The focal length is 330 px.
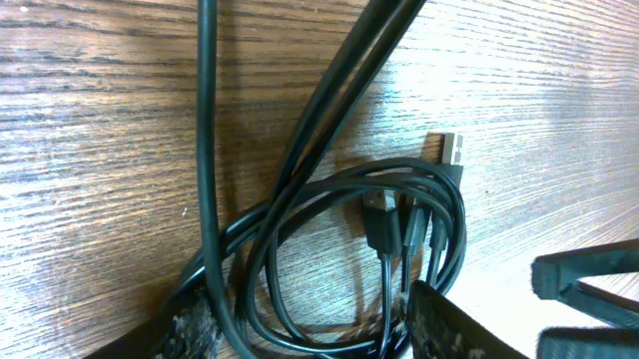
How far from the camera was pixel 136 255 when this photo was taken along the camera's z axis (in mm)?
82

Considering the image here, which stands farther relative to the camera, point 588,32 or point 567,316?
point 567,316

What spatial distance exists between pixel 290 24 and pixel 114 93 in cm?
4.8

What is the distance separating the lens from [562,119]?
0.191m

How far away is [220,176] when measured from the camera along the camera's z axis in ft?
0.292

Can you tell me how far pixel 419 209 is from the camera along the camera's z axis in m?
0.121

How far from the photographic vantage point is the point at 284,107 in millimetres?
94

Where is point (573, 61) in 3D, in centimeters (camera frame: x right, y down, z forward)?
(14.3, -6.7, 18.1)

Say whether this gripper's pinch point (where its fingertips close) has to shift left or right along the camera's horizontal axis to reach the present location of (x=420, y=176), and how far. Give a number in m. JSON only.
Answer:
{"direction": "right", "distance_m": 0.036}

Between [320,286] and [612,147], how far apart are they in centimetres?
26.7

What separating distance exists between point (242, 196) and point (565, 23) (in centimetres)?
18.7

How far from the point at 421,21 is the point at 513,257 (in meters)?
0.162

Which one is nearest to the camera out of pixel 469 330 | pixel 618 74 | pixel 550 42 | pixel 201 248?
pixel 469 330

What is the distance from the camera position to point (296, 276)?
4.41 inches

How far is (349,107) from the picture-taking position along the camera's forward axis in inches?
3.86

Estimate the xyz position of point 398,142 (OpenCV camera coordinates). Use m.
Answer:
(0.030, -0.014, 0.122)

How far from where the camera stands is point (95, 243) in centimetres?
7.7

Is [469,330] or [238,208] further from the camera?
[238,208]

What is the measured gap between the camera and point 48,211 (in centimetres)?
7.1

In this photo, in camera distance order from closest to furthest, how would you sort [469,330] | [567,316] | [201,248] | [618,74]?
[469,330] → [201,248] → [618,74] → [567,316]

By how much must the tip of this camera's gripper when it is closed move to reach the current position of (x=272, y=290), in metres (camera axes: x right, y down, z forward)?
(-0.014, 0.001, 0.007)

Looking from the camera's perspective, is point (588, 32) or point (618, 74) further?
point (618, 74)

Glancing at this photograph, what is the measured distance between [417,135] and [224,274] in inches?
3.42

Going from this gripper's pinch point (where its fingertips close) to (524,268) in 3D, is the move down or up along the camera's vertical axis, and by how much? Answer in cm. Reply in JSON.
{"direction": "down", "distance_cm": 2.6}

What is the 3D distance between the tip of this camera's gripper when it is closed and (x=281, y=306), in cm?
1.7

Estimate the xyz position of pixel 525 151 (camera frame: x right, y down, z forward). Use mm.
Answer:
(113, -16, 176)
